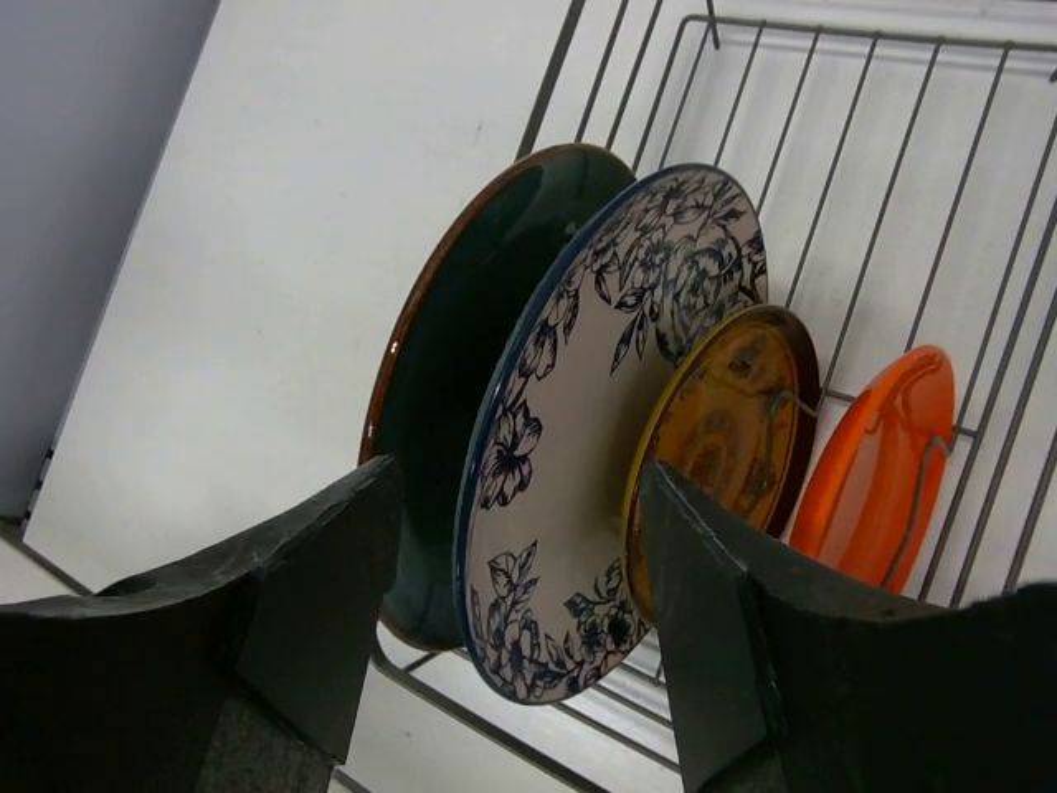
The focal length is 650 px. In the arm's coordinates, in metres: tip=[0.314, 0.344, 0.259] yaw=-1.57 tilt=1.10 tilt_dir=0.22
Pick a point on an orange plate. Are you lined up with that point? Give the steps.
Orange plate: at (876, 455)
Where the gripper would land, going straight down: (695, 500)
Offset right in the image ~ 0.084 m
Offset up in the image ~ 0.014 m
Image right, in the arm's axes = (cos(yaw), sin(yaw)) = (cos(-1.57), sin(-1.57)) = (0.001, -1.000)
Image up, in the arm's axes = (-sin(yaw), cos(yaw)) = (1.000, 0.001)
Move = offset right * image right + offset up * image up = 0.084 * (0.001, -1.000) + 0.014 * (1.000, 0.001) = (0.014, -0.084) m
New position = tip + move = (0.314, 0.344) + (0.014, -0.084) = (0.328, 0.260) m
Length of the move = sqrt(0.014**2 + (-0.084)**2) = 0.085 m
Lined up (within 0.02 m)? 0.085 >= 0.02, so no
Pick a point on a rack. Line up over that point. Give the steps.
Rack: at (793, 116)
Where the gripper would land, going straight down: (695, 500)
Offset right in the image ~ 0.064 m
Offset up in the image ~ 0.215 m
Image right, in the arm's axes = (cos(yaw), sin(yaw)) = (cos(-1.57), sin(-1.57)) = (0.001, -1.000)
Image up, in the arm's axes = (-sin(yaw), cos(yaw)) = (1.000, 0.001)
Move = offset right * image right + offset up * image up = 0.064 * (0.001, -1.000) + 0.215 * (1.000, 0.001) = (0.215, -0.064) m
New position = tip + move = (0.314, 0.344) + (0.215, -0.064) = (0.529, 0.280) m
Length of the move = sqrt(0.215**2 + (-0.064)**2) = 0.224 m
Lined up before moving (within 0.02 m)? 0.224 >= 0.02, so no
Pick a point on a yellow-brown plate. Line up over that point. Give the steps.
Yellow-brown plate: at (735, 413)
Where the gripper would land, going straight down: (695, 500)
Offset right in the image ~ 0.032 m
Offset up in the image ~ 0.035 m
Image right, in the arm's axes = (cos(yaw), sin(yaw)) = (cos(-1.57), sin(-1.57)) = (0.001, -1.000)
Image up, in the arm's axes = (-sin(yaw), cos(yaw)) = (1.000, 0.001)
Move = offset right * image right + offset up * image up = 0.032 * (0.001, -1.000) + 0.035 * (1.000, 0.001) = (0.035, -0.032) m
New position = tip + move = (0.314, 0.344) + (0.035, -0.032) = (0.349, 0.312) m
Length of the move = sqrt(0.035**2 + (-0.032)**2) = 0.047 m
Lined up before moving (within 0.02 m)? 0.047 >= 0.02, so no
